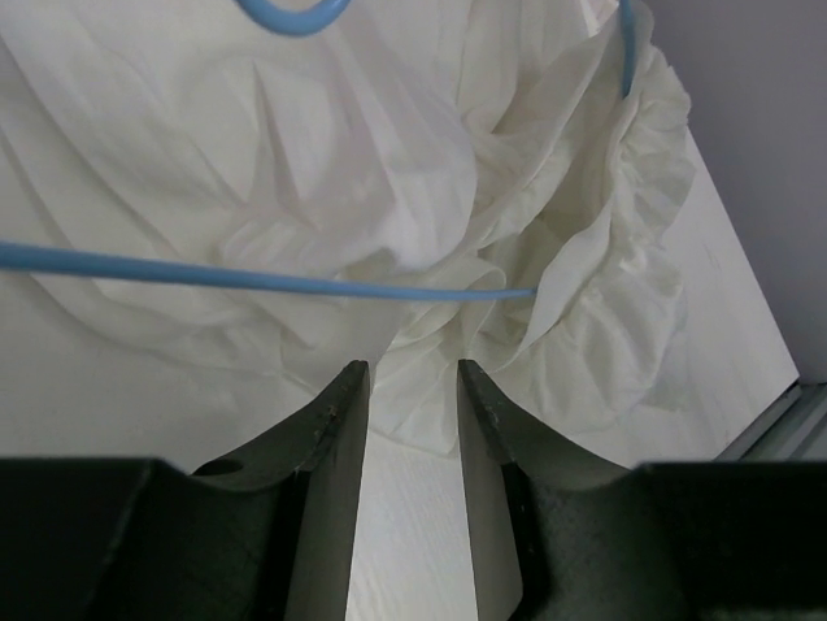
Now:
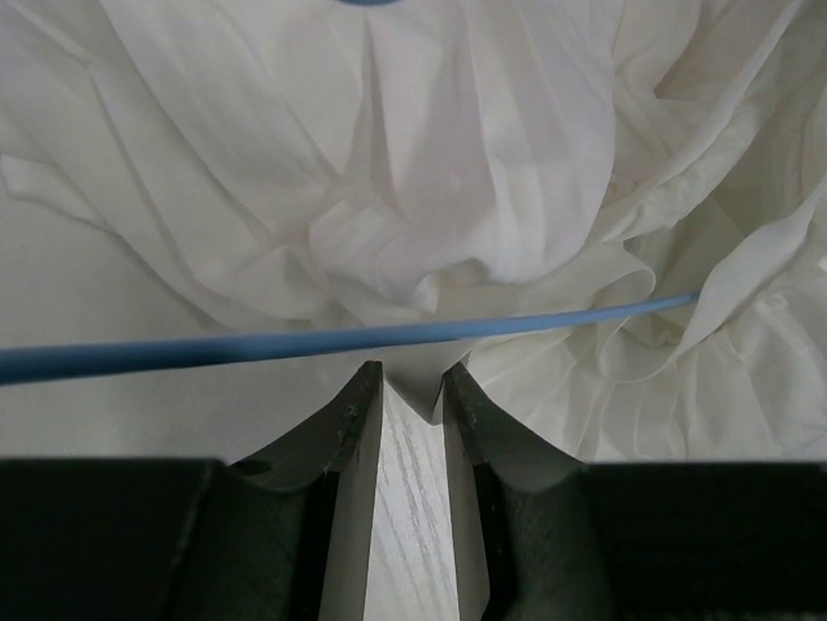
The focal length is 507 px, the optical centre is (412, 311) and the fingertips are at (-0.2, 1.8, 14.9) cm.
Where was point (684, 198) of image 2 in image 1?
[528, 209]
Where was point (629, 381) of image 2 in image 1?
[492, 370]
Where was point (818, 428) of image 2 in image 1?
[637, 391]
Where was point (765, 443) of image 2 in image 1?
[601, 410]
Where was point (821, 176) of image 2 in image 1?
[609, 195]
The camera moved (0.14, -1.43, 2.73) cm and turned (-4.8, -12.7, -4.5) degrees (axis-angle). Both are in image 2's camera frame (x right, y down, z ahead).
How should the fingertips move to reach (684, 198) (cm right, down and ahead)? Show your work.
Same point in image 1: (528, 209)
Lens distortion: too large to triangulate
Depth by eye ≈ 18.3 cm
Right of the camera ≈ 10.0 cm
Down from the camera ≈ -4.1 cm
Offset = (right, down, depth) − fingertips = (10.0, -4.1, 18.3) − (-0.2, 1.8, 14.9) = (10.2, -5.9, 3.4) cm
Between the fingers? no
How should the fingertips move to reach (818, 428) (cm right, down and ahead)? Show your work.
Same point in image 1: (637, 391)
Lens distortion: small
Corrected for the turn = (637, 391) rotated by (4.8, 12.7, 4.5) degrees = (778, 380)
Parallax in y = 380 − 428 = -48 px
Pixels from centre = 380 − 311 = 69 px
Depth = (focal length × move down − pixels from centre × move ahead) / parallax = (507 × (-1.43) − 69 × 2.73) / (-48) = (-725.01 − 188.37) / (-48) = -913.38 / (-48) = 19.0 cm
Right of the camera ≈ 15.7 cm
Down from the camera ≈ 4.5 cm
Offset = (right, down, depth) − fingertips = (15.7, 4.5, 19.0) − (-0.2, 1.8, 14.9) = (15.9, 2.7, 4.1) cm
Between the fingers? no
